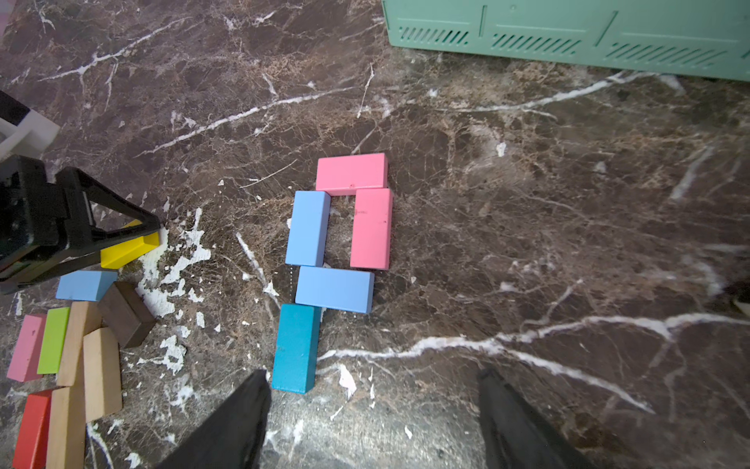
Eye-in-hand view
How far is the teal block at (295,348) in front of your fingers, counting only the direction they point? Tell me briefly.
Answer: Around 0.084 m to go.
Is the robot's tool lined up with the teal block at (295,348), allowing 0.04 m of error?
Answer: No.
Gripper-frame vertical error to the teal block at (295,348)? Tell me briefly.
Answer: Shift 0.078 m down.
